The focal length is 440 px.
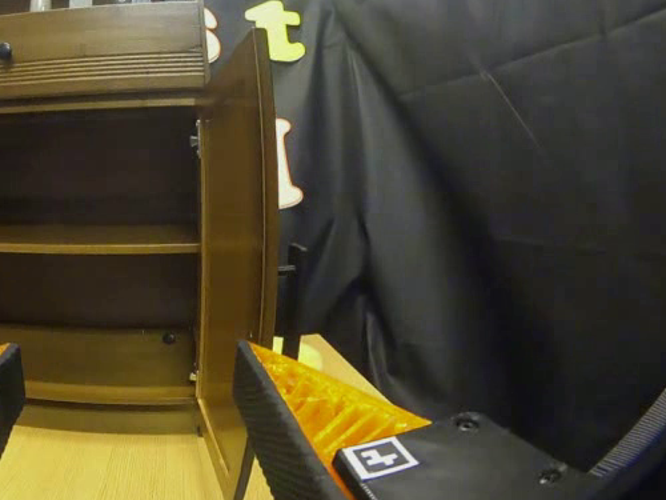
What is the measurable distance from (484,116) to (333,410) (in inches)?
35.66

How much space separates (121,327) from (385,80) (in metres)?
1.046

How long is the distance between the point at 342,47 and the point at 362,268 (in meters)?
0.843

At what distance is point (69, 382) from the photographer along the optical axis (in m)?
0.607

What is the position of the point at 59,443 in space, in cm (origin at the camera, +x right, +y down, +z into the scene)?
(-38.5, 38.9, 54.1)

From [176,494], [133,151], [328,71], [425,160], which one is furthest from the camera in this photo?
[328,71]

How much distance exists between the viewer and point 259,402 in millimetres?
128

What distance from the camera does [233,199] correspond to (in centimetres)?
38.5

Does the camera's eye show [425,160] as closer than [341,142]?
Yes

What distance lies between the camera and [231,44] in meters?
1.248

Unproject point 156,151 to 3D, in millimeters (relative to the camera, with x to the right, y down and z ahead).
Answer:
(-372, -239, 834)

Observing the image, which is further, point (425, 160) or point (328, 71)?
point (328, 71)

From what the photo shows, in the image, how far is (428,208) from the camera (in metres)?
1.135

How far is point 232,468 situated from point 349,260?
1066 millimetres

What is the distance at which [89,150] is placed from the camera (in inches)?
29.98

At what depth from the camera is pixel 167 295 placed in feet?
3.161

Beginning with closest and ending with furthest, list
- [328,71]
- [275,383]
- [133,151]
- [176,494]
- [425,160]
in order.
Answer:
[275,383] → [176,494] → [133,151] → [425,160] → [328,71]

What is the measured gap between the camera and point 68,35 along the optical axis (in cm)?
42.7

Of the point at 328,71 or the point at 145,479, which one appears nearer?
the point at 145,479

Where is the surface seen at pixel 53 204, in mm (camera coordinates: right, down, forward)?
(-575, -95, 751)

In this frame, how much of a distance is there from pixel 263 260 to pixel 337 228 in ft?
3.805

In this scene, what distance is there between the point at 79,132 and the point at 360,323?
40.93 inches

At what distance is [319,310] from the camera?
1.490 metres
